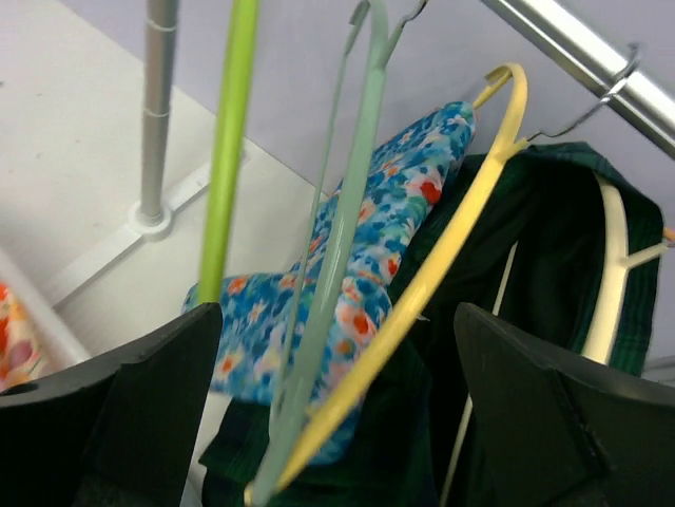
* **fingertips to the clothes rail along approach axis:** 10 cm.
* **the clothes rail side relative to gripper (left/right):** Right.
